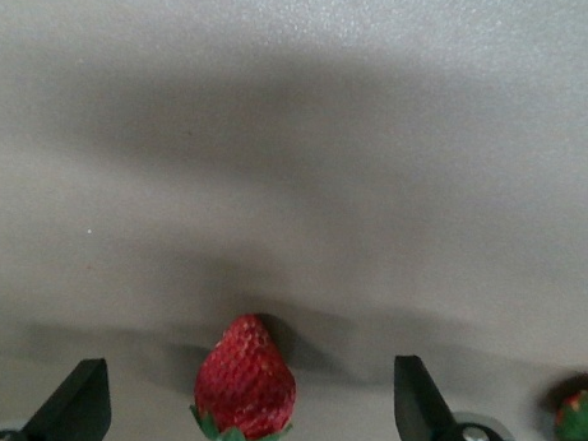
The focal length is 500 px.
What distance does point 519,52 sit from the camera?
0.437ft

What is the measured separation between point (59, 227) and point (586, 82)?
0.536ft

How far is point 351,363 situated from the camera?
0.560 ft

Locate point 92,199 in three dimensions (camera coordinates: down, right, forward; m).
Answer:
(-0.007, -0.063, 0.154)

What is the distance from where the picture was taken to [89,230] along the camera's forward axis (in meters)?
0.157

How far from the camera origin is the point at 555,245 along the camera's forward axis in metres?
0.152

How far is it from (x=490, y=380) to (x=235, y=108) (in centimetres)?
12.3

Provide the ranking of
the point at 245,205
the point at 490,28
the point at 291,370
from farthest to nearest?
the point at 291,370 > the point at 245,205 > the point at 490,28

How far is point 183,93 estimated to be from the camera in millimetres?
141

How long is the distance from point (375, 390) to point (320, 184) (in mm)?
76

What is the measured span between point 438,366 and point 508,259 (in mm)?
43

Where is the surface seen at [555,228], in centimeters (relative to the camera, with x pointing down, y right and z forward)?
(0.2, 7.9, 15.0)

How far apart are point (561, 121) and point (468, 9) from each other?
42 millimetres

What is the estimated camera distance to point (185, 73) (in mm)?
139

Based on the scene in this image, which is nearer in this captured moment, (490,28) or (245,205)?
(490,28)

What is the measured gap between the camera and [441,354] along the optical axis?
16.7cm

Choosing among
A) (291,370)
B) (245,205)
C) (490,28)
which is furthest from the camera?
(291,370)

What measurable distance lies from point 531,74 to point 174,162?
10.6cm

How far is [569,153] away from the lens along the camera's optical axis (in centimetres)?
14.2

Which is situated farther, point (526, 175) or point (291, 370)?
point (291, 370)

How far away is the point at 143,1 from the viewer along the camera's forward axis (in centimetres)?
13.3

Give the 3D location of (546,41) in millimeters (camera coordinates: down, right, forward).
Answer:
(-49, 69, 132)

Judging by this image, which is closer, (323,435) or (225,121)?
(225,121)
